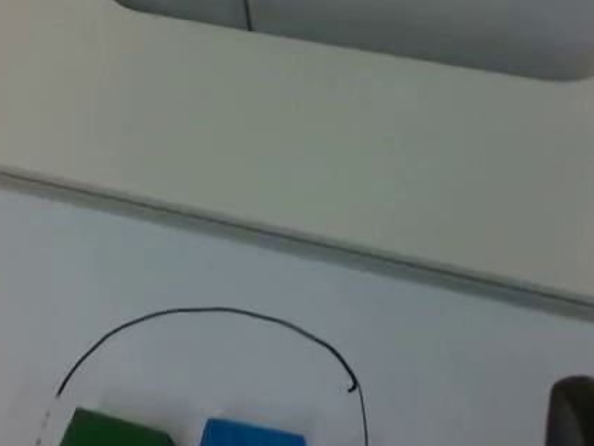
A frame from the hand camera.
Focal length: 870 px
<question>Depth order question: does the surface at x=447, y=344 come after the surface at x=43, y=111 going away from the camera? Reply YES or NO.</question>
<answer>NO.</answer>
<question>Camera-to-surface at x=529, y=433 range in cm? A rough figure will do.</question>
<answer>47</answer>
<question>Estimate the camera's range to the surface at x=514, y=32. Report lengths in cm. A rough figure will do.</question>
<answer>64</answer>
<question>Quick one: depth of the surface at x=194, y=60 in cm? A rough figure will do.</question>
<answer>65</answer>
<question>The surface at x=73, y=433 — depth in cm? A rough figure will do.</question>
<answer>43</answer>
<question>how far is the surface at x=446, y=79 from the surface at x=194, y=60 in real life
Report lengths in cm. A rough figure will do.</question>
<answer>19</answer>
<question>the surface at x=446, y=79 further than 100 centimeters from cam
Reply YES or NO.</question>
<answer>NO.</answer>
